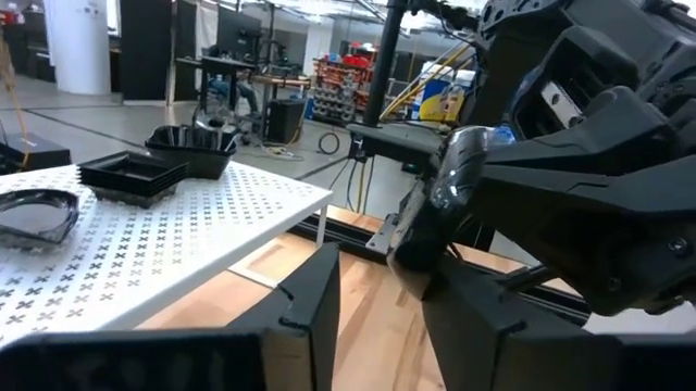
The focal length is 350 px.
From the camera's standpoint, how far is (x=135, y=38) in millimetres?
4448

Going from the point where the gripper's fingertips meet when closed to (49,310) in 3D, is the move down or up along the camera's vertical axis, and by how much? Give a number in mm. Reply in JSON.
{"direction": "down", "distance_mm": 37}

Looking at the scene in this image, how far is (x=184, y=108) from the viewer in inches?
184.53

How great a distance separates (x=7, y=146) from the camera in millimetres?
2518

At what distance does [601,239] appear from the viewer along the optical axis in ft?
0.412

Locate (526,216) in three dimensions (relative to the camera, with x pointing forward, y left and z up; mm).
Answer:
(119, -60, -6)

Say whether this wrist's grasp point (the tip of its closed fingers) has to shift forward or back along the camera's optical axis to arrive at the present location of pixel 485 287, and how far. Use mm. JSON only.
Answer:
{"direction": "back", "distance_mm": 33}

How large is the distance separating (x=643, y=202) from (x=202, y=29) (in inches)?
213.60

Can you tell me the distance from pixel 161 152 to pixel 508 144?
330 mm

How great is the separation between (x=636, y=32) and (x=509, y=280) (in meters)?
0.386

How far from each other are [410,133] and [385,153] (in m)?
0.109

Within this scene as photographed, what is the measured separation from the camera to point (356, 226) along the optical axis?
2.207 ft

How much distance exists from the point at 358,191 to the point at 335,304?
1184 mm

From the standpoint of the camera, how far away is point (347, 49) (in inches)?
184.22

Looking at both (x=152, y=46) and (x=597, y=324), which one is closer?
(x=597, y=324)

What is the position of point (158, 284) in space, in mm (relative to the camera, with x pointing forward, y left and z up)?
(209, 115, -51)

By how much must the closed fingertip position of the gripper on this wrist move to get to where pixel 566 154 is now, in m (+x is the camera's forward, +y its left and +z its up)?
(0.013, -0.065, 0.034)

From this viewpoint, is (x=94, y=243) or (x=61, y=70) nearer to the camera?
(x=94, y=243)

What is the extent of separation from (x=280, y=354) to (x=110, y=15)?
6.232 meters

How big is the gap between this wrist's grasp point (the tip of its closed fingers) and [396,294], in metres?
0.424

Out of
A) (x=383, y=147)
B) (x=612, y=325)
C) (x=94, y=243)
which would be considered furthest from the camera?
(x=383, y=147)

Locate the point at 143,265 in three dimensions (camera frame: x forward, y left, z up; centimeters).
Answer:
(22.3, 13.3, -4.3)

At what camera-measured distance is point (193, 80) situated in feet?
15.300

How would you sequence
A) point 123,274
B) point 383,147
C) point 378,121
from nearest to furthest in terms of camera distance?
point 123,274, point 383,147, point 378,121

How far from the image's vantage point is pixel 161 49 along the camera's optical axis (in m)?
4.527

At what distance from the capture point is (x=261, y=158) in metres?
3.916

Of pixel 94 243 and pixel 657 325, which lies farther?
pixel 657 325
